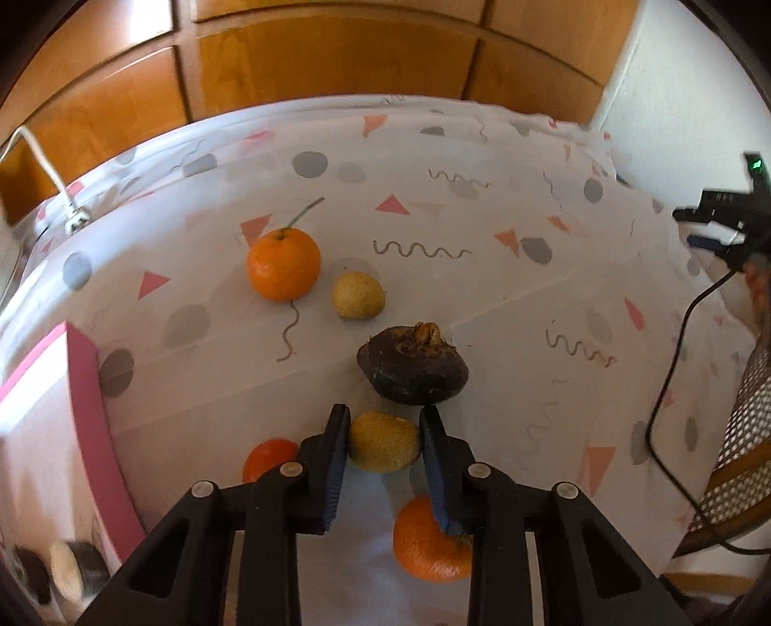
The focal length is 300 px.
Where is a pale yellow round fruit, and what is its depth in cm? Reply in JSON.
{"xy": [359, 295], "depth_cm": 14.8}
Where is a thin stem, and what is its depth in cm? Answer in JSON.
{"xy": [305, 211], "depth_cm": 20.2}
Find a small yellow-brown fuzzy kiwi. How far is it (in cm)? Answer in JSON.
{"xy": [384, 441], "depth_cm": 10.4}
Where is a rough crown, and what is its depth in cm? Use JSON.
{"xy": [429, 335], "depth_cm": 12.4}
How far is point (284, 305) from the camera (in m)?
0.160
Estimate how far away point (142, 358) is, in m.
0.129
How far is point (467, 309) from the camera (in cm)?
17.3
